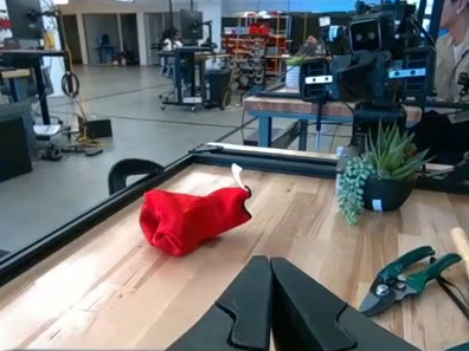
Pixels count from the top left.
forward distance from the jaw tips along the tool axis to the red cloth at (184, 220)	35.4 cm
the red cloth left/right of gripper	left
